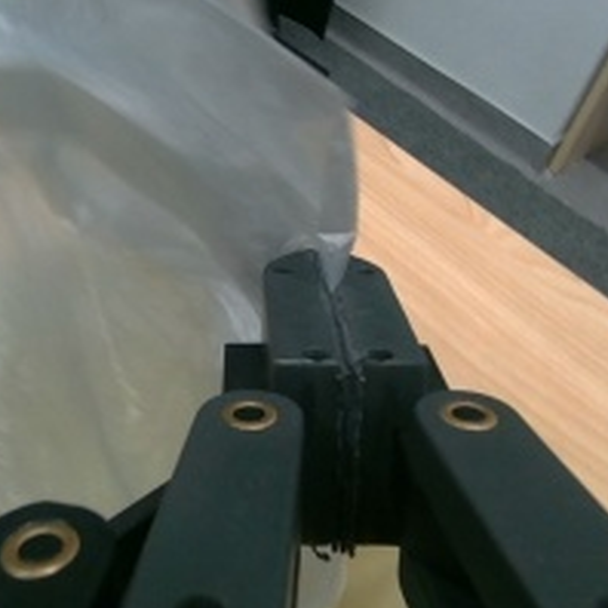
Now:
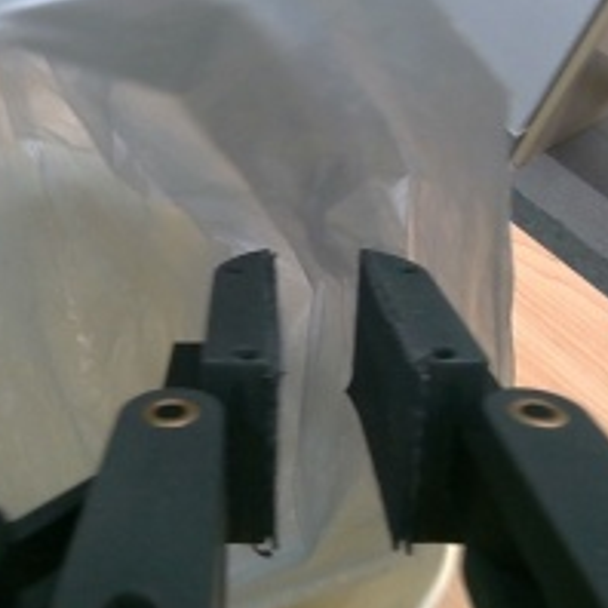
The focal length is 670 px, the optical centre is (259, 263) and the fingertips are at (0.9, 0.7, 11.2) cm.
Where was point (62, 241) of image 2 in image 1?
[102, 304]
